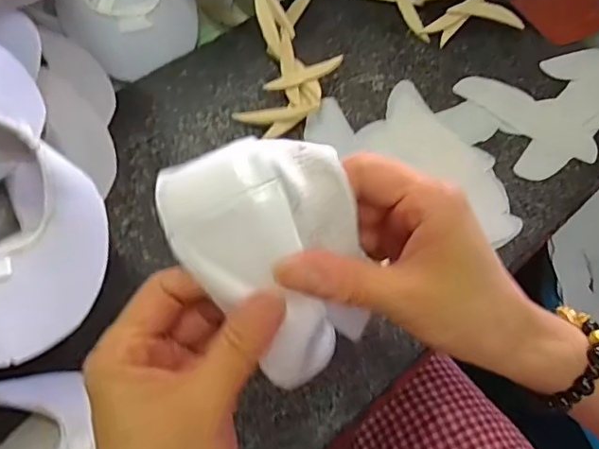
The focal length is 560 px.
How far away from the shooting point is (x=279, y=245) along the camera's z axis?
24.8 centimetres

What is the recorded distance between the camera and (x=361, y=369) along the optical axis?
0.39m

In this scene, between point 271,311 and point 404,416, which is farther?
point 404,416

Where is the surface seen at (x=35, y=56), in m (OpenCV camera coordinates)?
(-0.188, -0.124, 0.434)

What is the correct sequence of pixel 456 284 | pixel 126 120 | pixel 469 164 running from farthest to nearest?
1. pixel 126 120
2. pixel 469 164
3. pixel 456 284

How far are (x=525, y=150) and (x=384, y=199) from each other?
0.27m

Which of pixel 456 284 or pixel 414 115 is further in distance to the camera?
pixel 414 115

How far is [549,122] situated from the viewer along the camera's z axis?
46.8 cm

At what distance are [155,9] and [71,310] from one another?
0.30m

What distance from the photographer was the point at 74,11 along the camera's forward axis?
52.0cm

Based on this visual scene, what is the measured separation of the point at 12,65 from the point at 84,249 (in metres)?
0.15

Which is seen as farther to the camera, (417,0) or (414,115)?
(417,0)

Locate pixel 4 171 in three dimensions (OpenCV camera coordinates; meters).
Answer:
(-0.187, -0.036, 0.394)

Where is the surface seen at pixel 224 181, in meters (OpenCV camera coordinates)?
(-0.030, -0.019, 0.246)

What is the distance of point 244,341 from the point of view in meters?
0.25

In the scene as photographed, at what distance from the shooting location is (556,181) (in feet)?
1.45

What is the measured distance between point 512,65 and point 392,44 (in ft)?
0.38

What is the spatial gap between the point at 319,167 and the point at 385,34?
1.088ft

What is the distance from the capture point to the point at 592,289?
0.66 meters

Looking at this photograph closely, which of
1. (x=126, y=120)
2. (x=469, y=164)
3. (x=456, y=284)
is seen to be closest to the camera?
(x=456, y=284)

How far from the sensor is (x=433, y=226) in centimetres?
23.4

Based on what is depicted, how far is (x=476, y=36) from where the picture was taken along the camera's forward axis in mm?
520

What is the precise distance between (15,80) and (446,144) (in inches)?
12.65
